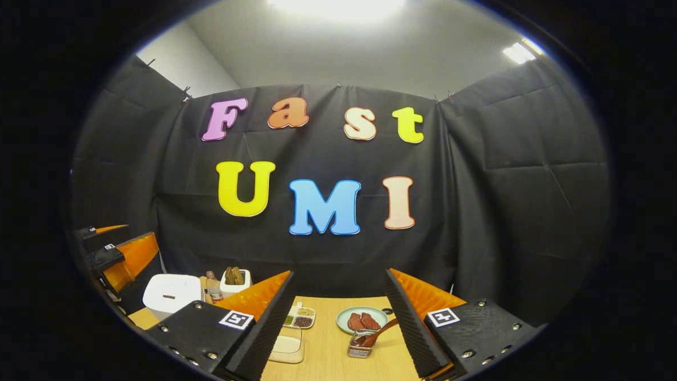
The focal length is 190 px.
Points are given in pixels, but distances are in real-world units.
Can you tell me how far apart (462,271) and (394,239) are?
0.43 meters

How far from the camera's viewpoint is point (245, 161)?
34.09 inches

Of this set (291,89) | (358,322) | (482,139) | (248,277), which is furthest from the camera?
(291,89)

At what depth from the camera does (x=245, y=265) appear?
780mm

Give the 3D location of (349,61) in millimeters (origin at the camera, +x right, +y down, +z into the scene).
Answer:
(125, -1682, 1585)

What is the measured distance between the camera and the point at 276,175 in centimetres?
87.3

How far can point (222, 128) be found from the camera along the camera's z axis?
875mm

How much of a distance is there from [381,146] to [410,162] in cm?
19.6

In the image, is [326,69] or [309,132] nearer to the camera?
[309,132]

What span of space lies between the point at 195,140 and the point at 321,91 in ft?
2.86

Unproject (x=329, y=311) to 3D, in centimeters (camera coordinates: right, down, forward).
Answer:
(-3.7, 57.0, 60.1)

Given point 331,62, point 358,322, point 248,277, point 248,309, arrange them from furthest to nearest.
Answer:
point 331,62 > point 248,277 > point 358,322 > point 248,309

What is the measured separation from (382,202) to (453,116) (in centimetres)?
84.2

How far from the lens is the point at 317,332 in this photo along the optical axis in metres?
0.46

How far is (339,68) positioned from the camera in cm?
170.1

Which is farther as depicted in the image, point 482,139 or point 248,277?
point 482,139

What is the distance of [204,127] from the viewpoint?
84.2 cm

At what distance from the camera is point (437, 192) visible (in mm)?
927

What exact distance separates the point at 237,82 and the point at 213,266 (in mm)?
2616

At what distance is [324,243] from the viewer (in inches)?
33.09

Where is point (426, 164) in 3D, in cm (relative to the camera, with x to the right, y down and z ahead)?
(50.9, -17.5, 96.2)

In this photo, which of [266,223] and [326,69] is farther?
[326,69]

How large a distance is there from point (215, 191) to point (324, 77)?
1.97 meters
